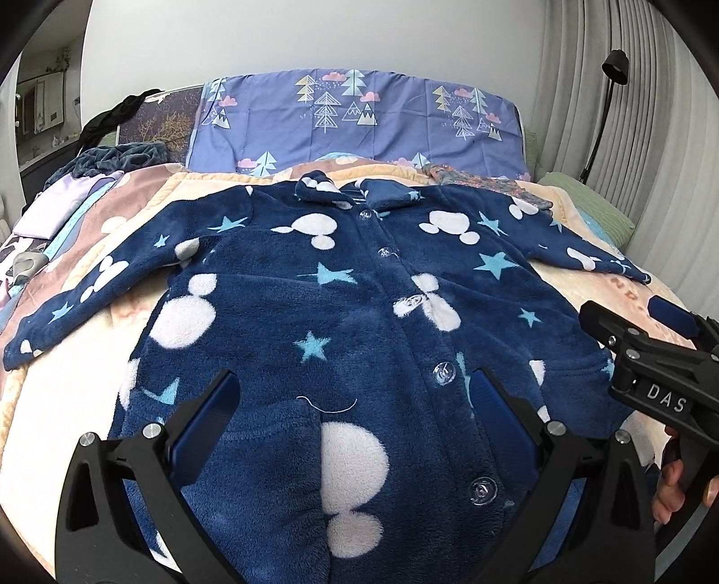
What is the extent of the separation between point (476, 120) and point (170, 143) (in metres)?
1.33

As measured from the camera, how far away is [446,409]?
0.16m

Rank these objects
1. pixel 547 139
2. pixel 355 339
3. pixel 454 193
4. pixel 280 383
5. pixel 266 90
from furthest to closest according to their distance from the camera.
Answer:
pixel 547 139, pixel 266 90, pixel 454 193, pixel 355 339, pixel 280 383

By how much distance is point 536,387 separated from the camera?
0.17 metres

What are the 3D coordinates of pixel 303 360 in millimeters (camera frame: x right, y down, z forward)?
(-36, 47, 182)

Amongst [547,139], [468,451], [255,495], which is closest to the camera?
[255,495]

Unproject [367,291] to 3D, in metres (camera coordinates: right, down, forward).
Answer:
(0.009, 0.000, 0.242)

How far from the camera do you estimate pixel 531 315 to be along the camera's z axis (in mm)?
230

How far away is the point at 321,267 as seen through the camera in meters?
0.26

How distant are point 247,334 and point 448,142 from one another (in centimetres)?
114.5

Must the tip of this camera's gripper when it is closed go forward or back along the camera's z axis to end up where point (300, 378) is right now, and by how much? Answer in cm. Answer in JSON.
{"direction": "forward", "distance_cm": 4.2}

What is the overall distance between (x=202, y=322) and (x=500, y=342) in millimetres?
240

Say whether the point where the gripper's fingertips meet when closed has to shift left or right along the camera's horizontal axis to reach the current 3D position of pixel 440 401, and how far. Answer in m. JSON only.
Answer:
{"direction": "right", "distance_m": 0.053}

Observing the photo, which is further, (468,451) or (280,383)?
(280,383)

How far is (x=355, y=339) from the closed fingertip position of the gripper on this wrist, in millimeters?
70

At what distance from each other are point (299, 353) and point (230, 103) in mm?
1148

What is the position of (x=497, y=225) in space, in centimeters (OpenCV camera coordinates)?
(20.6, -9.8, 36.4)

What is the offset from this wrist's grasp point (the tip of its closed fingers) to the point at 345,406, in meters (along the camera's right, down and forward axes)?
(-0.007, 0.035, 0.030)

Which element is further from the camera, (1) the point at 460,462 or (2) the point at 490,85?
(2) the point at 490,85

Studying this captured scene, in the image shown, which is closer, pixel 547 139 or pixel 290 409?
pixel 290 409

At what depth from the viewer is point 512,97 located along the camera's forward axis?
1.10m

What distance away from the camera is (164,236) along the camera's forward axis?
279 millimetres

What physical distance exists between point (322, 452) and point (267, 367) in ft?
0.23

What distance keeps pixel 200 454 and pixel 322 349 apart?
126mm

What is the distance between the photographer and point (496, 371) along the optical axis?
183 mm

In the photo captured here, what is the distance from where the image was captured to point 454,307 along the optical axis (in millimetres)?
234

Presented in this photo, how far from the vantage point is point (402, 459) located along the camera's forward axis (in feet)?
0.44
